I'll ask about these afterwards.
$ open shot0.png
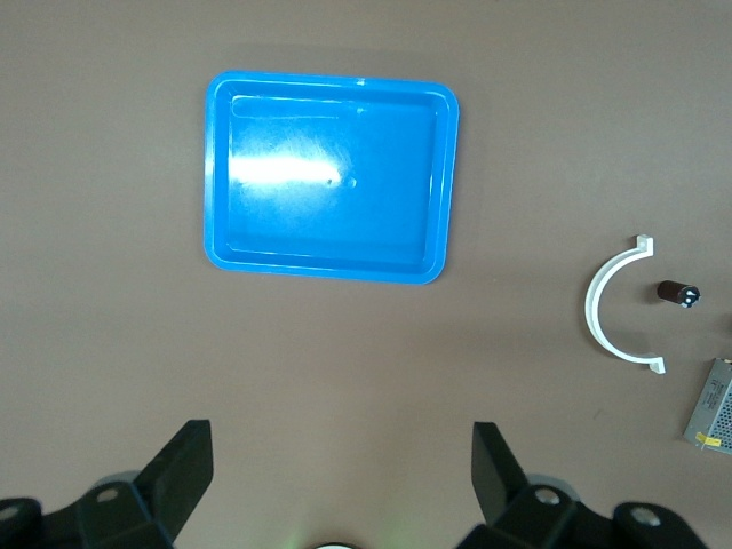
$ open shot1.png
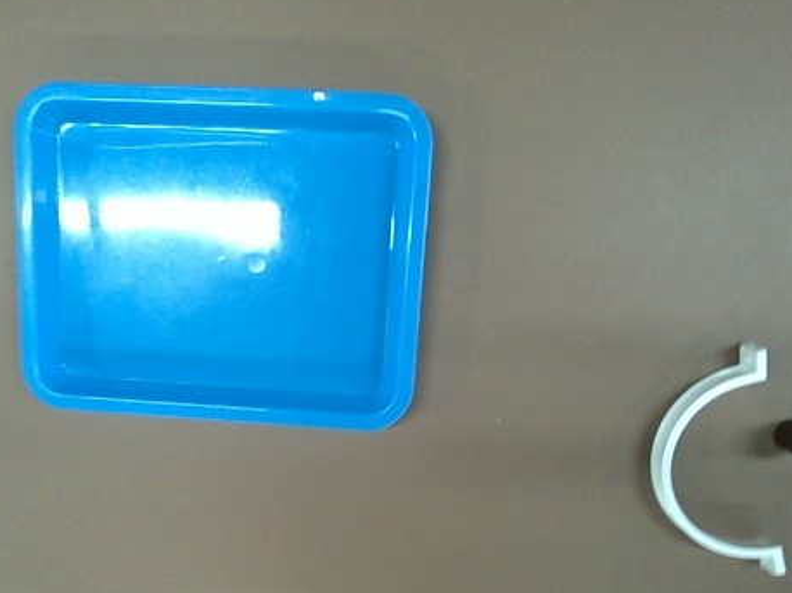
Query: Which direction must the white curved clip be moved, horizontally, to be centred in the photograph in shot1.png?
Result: left
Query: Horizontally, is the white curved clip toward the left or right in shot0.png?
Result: right
